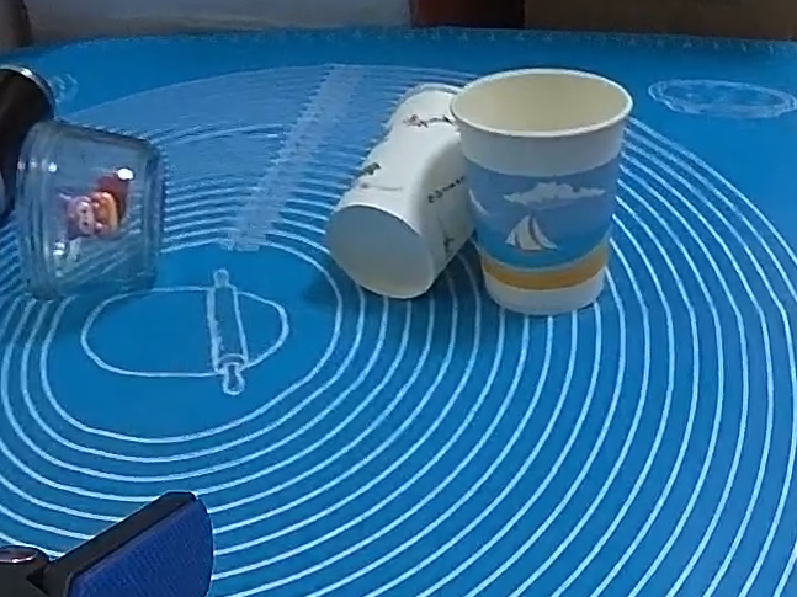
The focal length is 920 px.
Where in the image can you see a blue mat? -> <525, 436>
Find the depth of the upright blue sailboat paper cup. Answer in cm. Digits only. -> 35.5
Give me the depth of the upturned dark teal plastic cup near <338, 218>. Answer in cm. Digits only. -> no upturned dark teal plastic cup visible
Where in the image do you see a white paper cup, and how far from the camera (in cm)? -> <402, 214>, 36.7 centimetres
